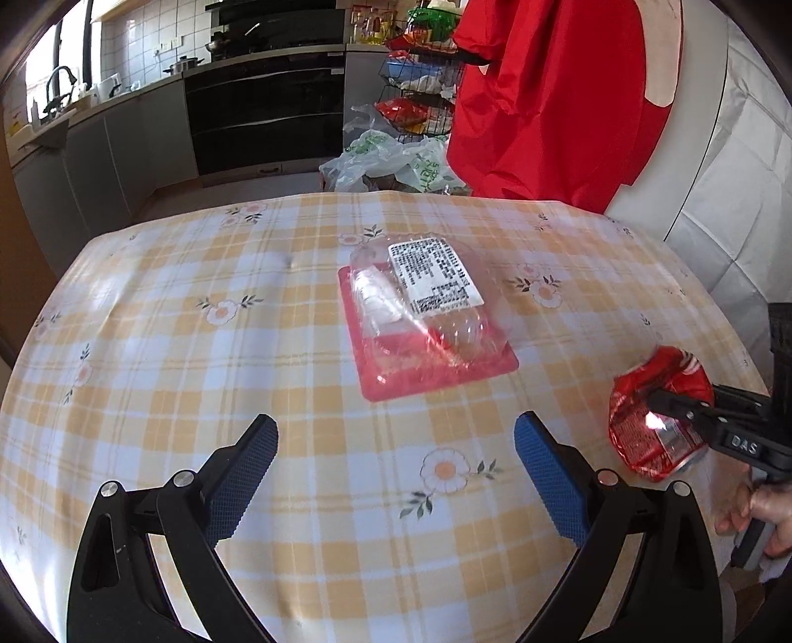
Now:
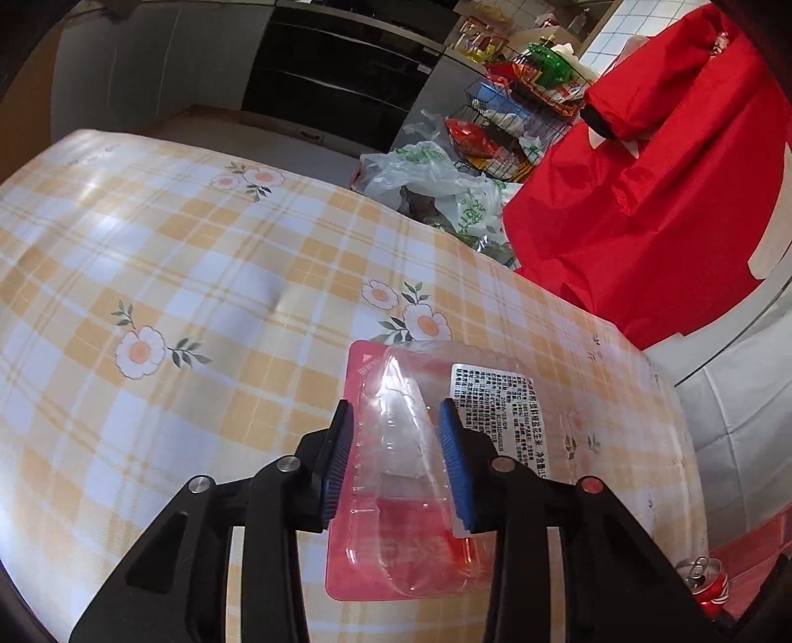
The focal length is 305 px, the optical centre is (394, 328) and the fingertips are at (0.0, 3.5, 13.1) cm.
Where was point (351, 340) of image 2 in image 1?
[338, 266]
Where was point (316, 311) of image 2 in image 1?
[313, 259]
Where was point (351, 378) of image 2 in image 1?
[342, 281]
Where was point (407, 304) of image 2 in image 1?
[369, 238]
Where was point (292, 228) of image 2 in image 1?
[284, 227]
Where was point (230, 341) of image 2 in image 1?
[272, 288]
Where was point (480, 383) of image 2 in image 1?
[407, 249]
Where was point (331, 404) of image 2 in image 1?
[335, 296]
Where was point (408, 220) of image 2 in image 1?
[358, 194]
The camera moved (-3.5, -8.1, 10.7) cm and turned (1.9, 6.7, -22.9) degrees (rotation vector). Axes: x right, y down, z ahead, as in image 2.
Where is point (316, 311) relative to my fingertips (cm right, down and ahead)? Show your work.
Match in image 1: (313, 259)
Lens distortion: too large to triangulate
Depth ~ 17.5 cm
Right of the camera = (x - centre x) * depth / focal length = (316 - 394) * 17.5 / 305 = -4.5 cm
Down from the camera = (y - centre y) * depth / focal length = (311 - 328) * 17.5 / 305 = -1.0 cm
Offset = (right, down, depth) - fingertips = (-4.5, -1.0, 17.5) - (0.0, 3.5, 13.1) = (-4.5, -4.5, 4.4) cm
Between the fingers? no
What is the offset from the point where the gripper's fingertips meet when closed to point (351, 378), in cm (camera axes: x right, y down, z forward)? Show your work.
Match in image 1: (342, 281)
Lens distortion: small
With the camera's turn undone = (342, 281) rotated by (-1.9, -6.7, 22.9) degrees = (327, 266)
Parallax in y = 266 - 378 = -112 px
Pixels from centre = 266 - 328 = -62 px
Depth = (focal length * move down - pixels from centre * move ahead) / parallax = (305 * (-8.1) - (-62) * 10.7) / (-112) = (-2470.5 - (-663.4)) / (-112) = -1807.1 / (-112) = 16.1 cm
Right of the camera = (x - centre x) * depth / focal length = (351 - 394) * 16.1 / 305 = -2.3 cm
Down from the camera = (y - centre y) * depth / focal length = (378 - 328) * 16.1 / 305 = 2.6 cm
Offset = (right, down, depth) - fingertips = (-2.3, 2.6, 16.1) - (0.0, 3.5, 13.1) = (-2.3, -0.9, 3.0) cm
Between the fingers? no
